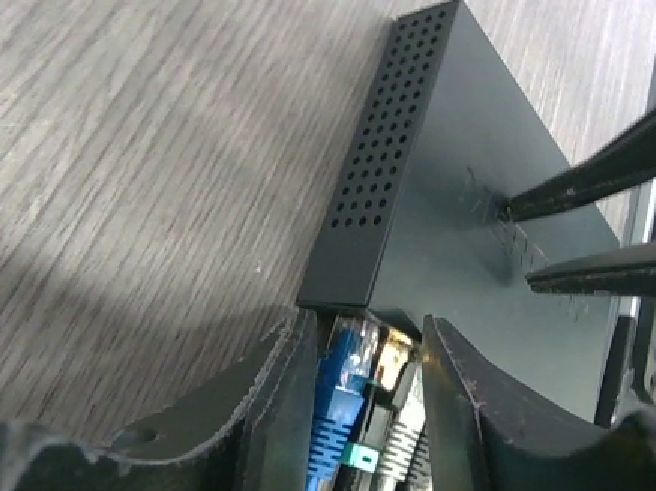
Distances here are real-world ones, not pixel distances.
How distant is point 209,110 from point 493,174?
0.300ft

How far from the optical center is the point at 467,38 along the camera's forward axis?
17.3 centimetres

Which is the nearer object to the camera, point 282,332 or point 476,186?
point 282,332

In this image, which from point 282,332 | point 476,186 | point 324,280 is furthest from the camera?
point 476,186

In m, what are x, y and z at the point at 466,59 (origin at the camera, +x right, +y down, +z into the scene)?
(0.041, -0.055, 0.172)

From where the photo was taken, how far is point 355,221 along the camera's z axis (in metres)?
0.155

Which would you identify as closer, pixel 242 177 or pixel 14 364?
pixel 14 364

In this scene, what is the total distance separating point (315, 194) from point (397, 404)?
0.199 feet

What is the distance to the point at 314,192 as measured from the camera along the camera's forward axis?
0.161 metres

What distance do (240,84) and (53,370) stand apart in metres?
0.076

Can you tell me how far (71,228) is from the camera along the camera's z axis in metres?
0.115

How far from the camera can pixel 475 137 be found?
0.175m

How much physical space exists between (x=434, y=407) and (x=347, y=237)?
55 millimetres

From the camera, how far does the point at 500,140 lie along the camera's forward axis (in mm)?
187

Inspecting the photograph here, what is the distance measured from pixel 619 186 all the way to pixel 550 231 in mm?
62

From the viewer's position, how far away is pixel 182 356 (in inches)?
5.16

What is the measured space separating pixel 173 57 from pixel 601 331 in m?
0.209

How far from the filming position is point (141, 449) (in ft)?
0.229

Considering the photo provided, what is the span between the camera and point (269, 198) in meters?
0.150

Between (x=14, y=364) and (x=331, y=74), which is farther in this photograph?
(x=331, y=74)

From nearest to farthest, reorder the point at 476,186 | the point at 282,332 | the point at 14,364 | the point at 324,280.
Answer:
the point at 14,364 → the point at 282,332 → the point at 324,280 → the point at 476,186

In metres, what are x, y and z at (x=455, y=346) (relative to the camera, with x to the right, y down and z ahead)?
(0.025, 0.020, 0.114)

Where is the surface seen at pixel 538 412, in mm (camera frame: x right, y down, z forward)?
(30, 24, 81)
